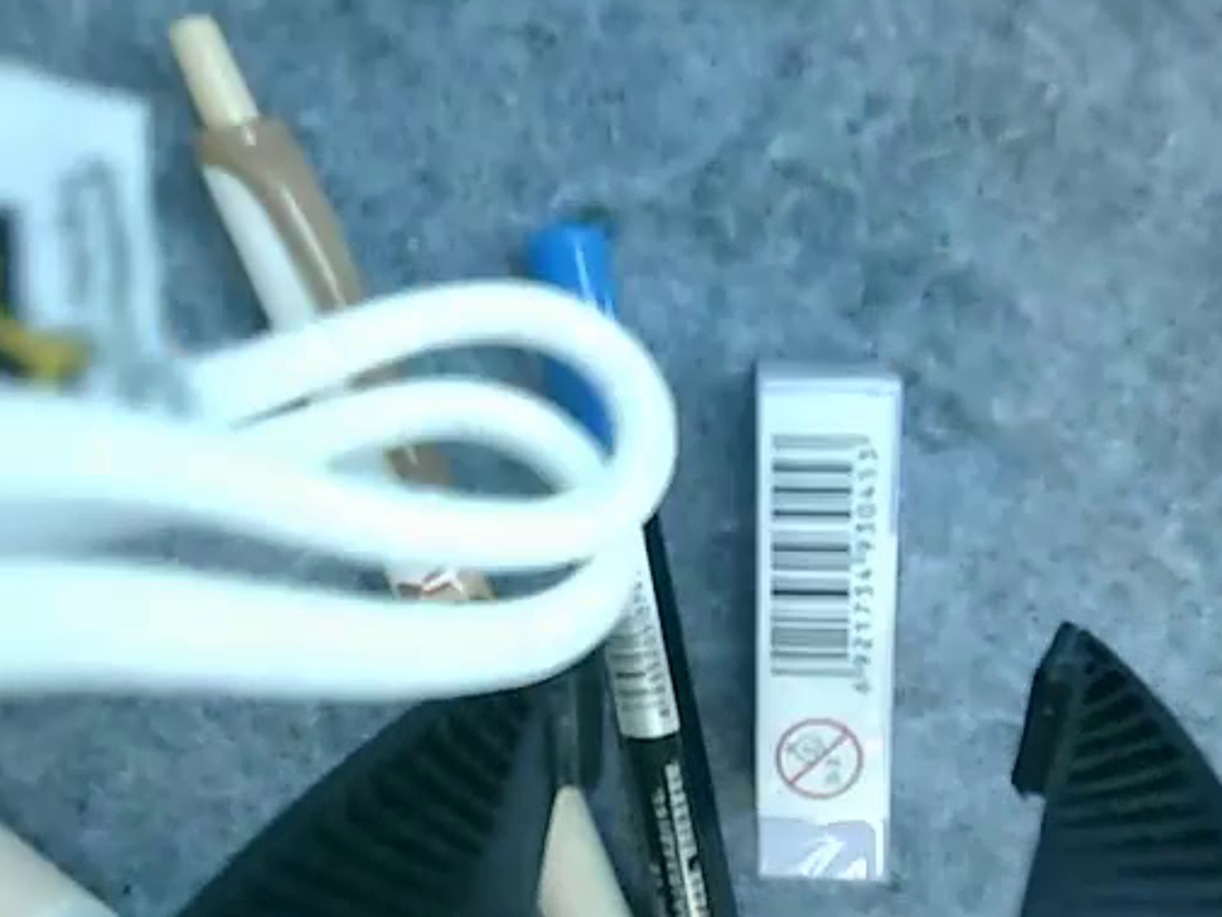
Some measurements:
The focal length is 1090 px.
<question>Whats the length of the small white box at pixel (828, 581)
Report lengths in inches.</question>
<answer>2.4 in</answer>
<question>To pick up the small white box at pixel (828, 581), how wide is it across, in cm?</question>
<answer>1.6 cm</answer>
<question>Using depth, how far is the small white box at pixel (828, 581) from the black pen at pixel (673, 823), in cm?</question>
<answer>3.9 cm</answer>
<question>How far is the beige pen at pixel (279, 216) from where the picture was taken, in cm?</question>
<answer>12.4 cm</answer>
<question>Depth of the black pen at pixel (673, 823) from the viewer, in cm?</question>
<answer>13.7 cm</answer>
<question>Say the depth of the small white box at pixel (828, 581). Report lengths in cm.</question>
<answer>12.4 cm</answer>
